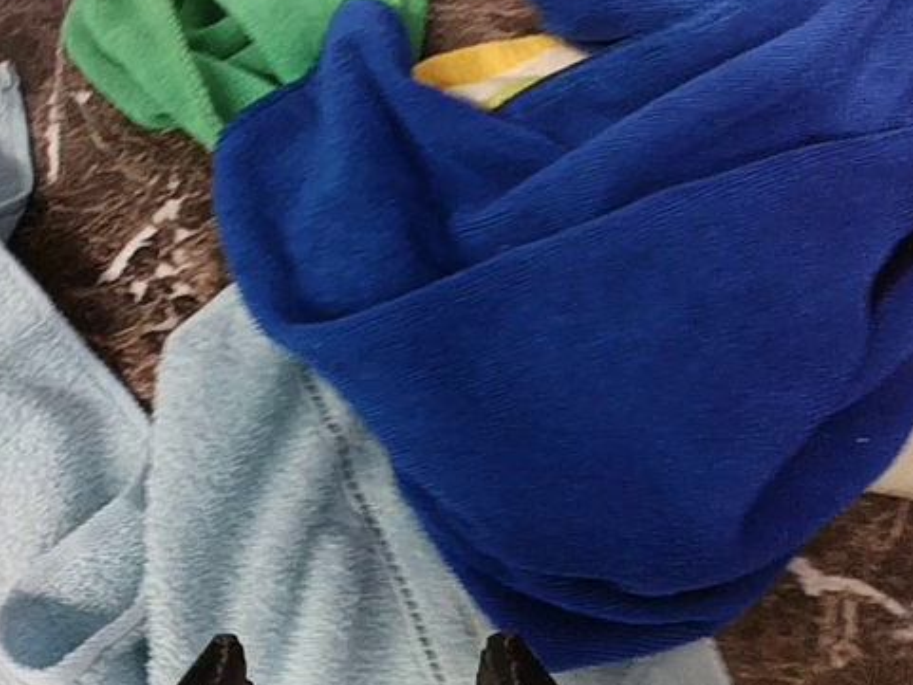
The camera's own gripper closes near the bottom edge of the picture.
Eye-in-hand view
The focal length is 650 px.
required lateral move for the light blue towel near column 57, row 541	left
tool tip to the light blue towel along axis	0.059 m
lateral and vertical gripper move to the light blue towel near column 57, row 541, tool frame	0.086 m left, 0.035 m down
